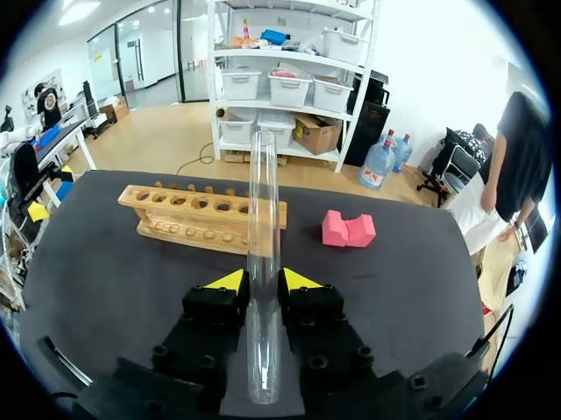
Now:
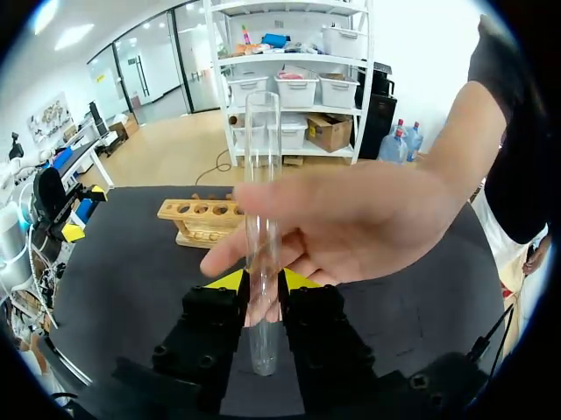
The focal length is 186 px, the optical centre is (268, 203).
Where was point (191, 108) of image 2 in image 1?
[182, 97]
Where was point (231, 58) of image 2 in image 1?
[227, 50]
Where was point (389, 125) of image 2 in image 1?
[379, 134]
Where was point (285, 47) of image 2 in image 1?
[283, 45]
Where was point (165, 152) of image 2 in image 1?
[150, 139]
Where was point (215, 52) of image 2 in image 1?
[212, 42]
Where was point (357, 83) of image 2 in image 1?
[351, 88]
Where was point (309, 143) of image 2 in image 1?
[295, 144]
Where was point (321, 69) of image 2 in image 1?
[316, 70]
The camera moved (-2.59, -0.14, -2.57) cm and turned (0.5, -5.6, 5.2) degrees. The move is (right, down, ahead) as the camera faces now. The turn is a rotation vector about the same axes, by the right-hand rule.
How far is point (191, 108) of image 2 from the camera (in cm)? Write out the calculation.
In image 1: (182, 97)
Lens distortion: too large to triangulate
Estimated depth ≈ 298.8 cm
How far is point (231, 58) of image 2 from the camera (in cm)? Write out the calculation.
In image 1: (227, 50)
Lens distortion: too large to triangulate
Estimated depth ≈ 99.0 cm
